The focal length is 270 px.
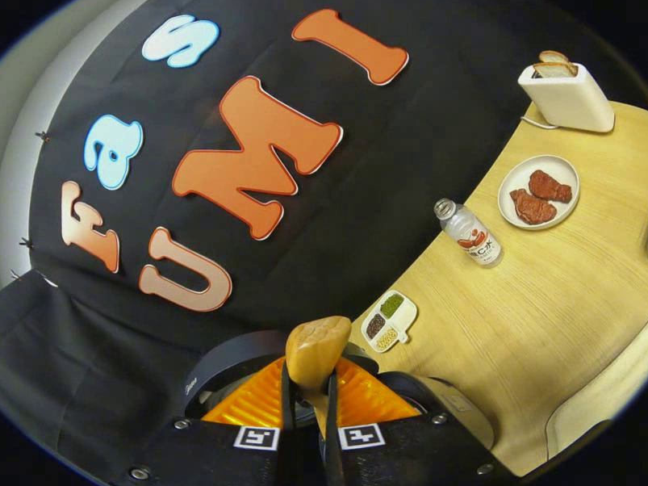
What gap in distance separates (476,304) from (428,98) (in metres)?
0.568

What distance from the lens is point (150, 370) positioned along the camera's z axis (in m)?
0.644

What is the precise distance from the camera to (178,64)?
0.419 meters

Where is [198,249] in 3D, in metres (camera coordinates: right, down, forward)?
(-0.348, 0.022, 0.655)

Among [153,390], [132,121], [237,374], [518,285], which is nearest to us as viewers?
[237,374]

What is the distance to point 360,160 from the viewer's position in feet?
1.941

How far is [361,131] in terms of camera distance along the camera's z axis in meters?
0.560

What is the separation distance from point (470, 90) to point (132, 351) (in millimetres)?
1474

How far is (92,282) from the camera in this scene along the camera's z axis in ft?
2.204

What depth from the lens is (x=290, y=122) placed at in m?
0.533

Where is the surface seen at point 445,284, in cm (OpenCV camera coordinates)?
(29.3, 11.2, 56.2)

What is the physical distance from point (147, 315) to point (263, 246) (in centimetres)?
58.8

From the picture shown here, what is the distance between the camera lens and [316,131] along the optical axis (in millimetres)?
550

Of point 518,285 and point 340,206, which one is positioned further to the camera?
point 340,206

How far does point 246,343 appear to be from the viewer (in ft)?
0.649

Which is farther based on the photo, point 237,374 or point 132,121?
point 132,121

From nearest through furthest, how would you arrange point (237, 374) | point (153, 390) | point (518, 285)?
point (237, 374) < point (518, 285) < point (153, 390)

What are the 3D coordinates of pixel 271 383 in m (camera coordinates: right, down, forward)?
(-0.023, 0.075, 0.102)

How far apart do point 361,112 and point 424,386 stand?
0.615 meters

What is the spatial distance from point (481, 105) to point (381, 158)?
15.06 inches

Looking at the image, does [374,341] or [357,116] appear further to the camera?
[374,341]

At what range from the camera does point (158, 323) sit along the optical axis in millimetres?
779

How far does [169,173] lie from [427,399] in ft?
2.383
